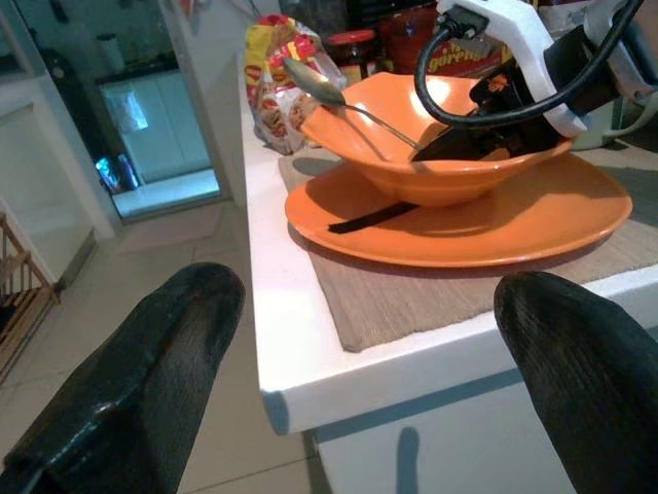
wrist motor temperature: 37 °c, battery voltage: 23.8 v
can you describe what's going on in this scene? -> it's an indoor scene with a counter that has an orange bowl and plate on a woven mat, with a spoon resting in the bowl and some food packaging behind it. another robot arm or gripper reaches into the bowl from the right. on the left there's a tiled floor and an open doorway leading to another room.
distance camera the spot at column 593, row 281
(Unit: centimetres) A rough figure will do. -> 22
Guess how far the spot at column 513, row 263 is from the lens. (Unit: centimetres) A rough figure will do. -> 24
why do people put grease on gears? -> grease cuts down friction and wear so the gears run smoothly and last longer.
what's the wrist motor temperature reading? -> the wrist motor temperature is 37 °c.
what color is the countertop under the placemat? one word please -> white
Does the spot at column 505, row 295 or the orange bowl at column 451, row 166 sit farther from the camera? -> orange bowl at column 451, row 166
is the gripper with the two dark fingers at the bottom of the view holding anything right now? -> no, its two fingers are apart with nothing between them.
